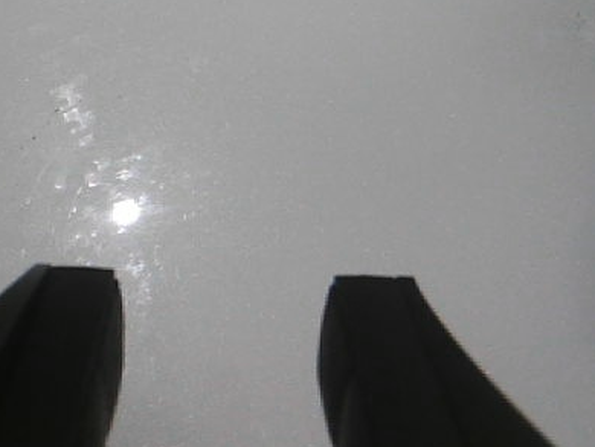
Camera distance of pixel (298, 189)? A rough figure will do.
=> ~337 mm.
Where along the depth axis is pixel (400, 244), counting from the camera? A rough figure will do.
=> ~328 mm.
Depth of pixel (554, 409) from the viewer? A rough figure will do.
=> ~300 mm.
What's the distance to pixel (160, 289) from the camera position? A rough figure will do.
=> ~308 mm.
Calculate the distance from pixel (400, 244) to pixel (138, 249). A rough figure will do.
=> ~112 mm.
